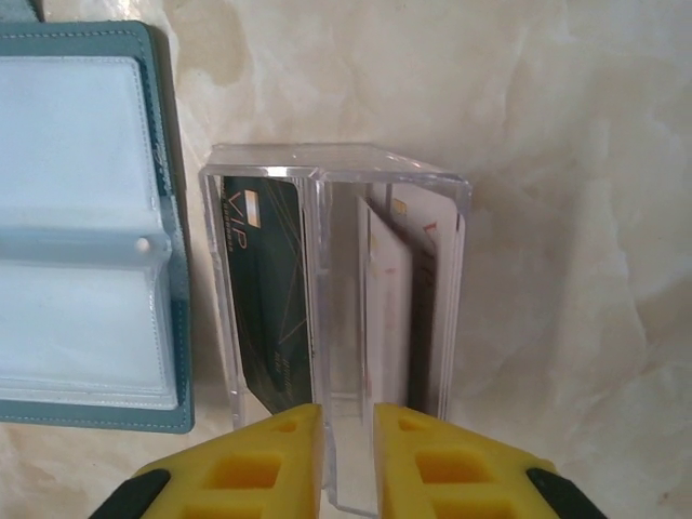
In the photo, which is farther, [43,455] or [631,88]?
[43,455]

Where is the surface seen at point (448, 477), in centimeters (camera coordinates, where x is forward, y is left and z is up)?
(7.2, -1.7, -3.6)

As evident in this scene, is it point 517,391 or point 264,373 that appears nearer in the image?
point 264,373

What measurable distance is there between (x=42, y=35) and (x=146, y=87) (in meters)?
0.038

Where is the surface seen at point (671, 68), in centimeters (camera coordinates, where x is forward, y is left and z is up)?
(13.0, -10.1, 6.1)

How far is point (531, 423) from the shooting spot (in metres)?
0.180

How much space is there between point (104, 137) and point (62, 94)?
0.75 inches

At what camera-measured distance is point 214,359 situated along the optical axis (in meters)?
0.185

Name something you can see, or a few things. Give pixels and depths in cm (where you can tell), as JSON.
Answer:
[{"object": "clear plastic box", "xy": [336, 163]}, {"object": "credit cards", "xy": [264, 292], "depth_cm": 13.7}, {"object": "pale card", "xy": [387, 314]}]

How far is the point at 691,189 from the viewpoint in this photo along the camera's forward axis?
0.142 m

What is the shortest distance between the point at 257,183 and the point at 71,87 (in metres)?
0.080

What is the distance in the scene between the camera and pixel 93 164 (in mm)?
151

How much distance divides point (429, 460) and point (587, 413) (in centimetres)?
13.9

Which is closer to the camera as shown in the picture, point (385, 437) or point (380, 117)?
point (385, 437)

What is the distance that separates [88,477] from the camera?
0.719 feet

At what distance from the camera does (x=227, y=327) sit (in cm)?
17.1

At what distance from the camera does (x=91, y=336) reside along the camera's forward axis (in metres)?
0.161

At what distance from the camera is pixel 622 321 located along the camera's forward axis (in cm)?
16.0
